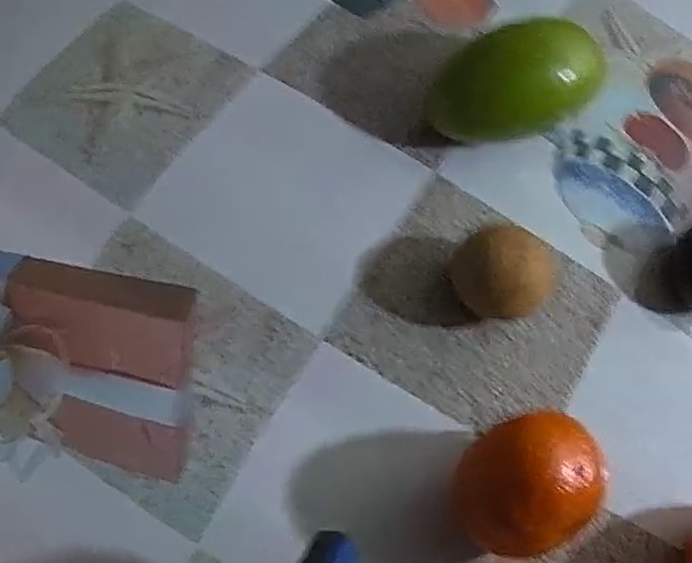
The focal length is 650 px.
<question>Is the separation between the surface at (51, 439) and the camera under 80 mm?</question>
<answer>nope</answer>
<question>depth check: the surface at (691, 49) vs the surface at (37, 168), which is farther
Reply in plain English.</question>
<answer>The surface at (691, 49) is further away.</answer>
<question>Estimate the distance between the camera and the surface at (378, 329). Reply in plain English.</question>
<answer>I'd estimate 175 mm.</answer>
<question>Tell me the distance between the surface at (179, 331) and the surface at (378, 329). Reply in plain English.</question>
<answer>About 54 mm, straight-line.</answer>
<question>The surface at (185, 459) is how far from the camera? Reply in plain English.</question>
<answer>Maybe 157 mm.</answer>
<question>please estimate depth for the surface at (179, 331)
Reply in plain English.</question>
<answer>Depth: 170 mm.</answer>
